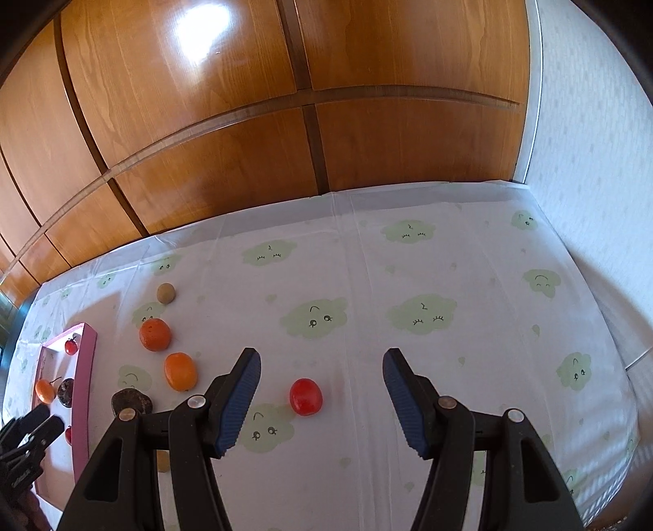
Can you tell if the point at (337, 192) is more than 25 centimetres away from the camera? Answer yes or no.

Yes.

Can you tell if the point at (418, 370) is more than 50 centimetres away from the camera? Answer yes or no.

No.

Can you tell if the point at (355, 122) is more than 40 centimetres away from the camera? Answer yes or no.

No.

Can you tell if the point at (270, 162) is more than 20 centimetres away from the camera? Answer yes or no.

Yes.

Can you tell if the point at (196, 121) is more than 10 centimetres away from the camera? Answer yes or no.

Yes.

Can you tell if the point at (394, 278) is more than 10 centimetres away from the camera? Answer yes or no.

Yes.

